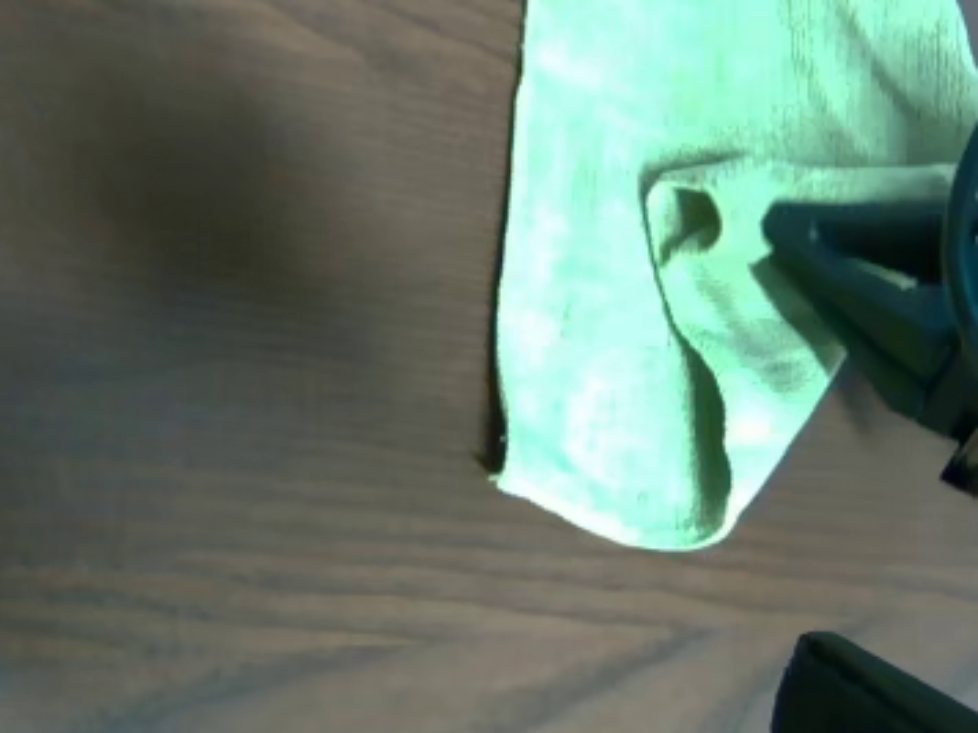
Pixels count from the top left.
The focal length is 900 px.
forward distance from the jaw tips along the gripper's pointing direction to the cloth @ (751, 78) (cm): 30.1
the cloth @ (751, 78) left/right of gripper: right
